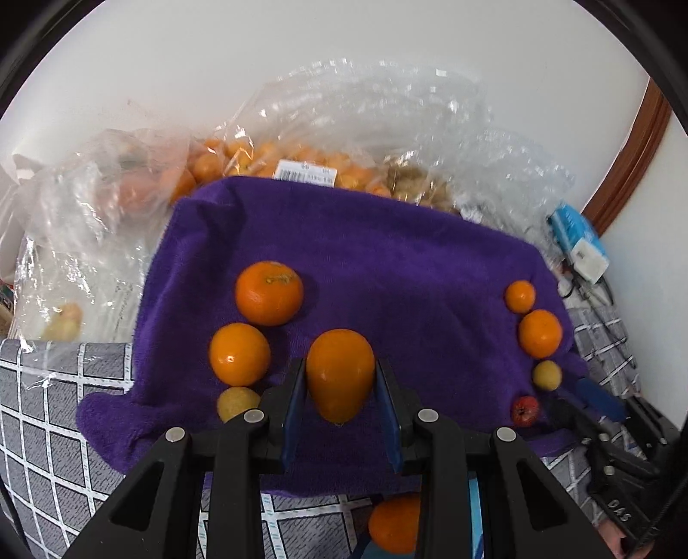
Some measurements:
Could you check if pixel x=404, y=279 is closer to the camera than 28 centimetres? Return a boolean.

true

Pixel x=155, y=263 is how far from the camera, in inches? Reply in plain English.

From the viewpoint of this photo, pixel x=155, y=263 is 5.2 inches away.

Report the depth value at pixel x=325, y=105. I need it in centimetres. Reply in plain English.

The camera is separated from pixel x=325, y=105 by 21.5 centimetres.

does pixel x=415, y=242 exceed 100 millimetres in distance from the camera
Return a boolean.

true

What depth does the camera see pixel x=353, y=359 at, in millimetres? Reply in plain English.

Pixel x=353, y=359 sits 106 millimetres from the camera.

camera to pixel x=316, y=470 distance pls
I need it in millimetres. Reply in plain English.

In camera coordinates, pixel x=316, y=470 has a depth of 116 millimetres.

